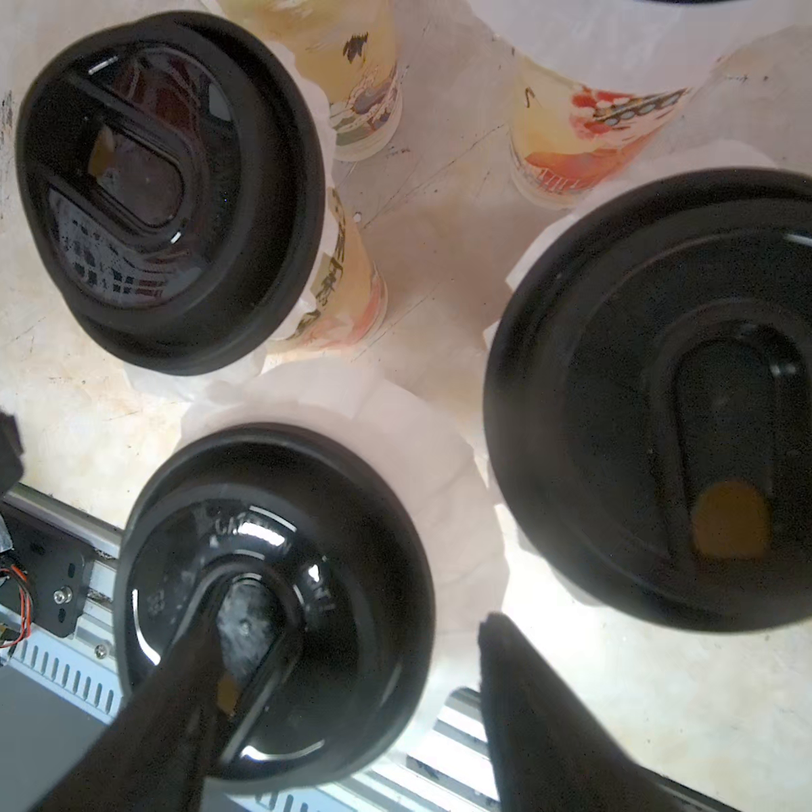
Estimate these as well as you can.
To center the gripper on the black lid seen at x=735, y=379, go left or right? -> Right
How far forward must the end effector still travel before its fingertips come level with the black lid seen at x=735, y=379? -> 1.9 cm
Would the jaws have to travel up or down in the wrist-cam image to be aimed directly at the black lid seen at x=735, y=379? -> Up
